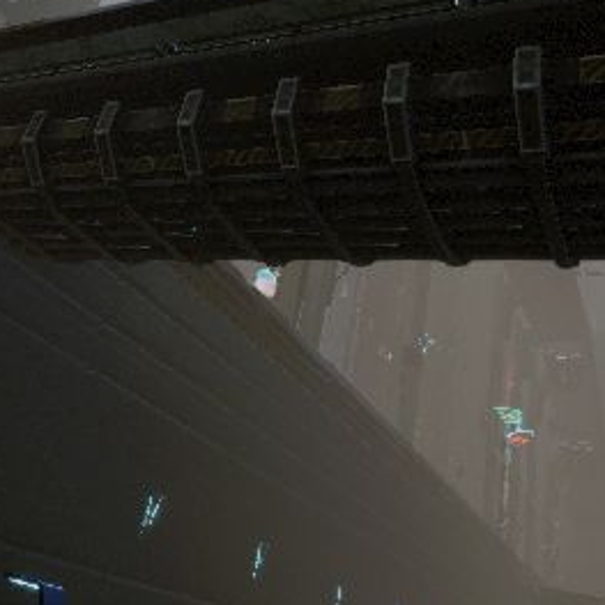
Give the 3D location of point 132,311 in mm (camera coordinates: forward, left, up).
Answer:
(15483, 3570, -108)

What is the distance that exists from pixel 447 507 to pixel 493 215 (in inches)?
1304

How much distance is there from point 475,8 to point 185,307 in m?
11.2

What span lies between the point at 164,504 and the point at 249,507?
4.25 m

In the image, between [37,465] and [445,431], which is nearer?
[37,465]

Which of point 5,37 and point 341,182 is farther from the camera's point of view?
point 5,37

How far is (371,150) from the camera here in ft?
26.3

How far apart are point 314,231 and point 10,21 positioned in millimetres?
19775

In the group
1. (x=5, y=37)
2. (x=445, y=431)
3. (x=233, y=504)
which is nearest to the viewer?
(x=5, y=37)

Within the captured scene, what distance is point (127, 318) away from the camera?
1536 cm

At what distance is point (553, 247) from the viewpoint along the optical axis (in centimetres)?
864

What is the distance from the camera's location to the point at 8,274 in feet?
40.5

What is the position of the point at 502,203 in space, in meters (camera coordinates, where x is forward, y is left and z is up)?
(8.12, -2.16, 1.12)

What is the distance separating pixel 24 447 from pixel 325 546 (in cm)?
1413

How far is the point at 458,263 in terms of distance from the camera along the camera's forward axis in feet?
32.0

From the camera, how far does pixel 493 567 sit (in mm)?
46525

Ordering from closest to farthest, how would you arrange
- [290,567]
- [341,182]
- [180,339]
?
[341,182]
[180,339]
[290,567]

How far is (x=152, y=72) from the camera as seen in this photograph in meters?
9.27

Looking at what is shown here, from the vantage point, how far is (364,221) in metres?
9.16

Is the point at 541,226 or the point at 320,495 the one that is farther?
the point at 320,495

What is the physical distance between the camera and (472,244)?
30.7 feet

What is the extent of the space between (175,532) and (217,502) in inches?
69.3

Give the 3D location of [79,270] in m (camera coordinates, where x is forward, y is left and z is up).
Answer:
(13.94, 4.27, 0.67)
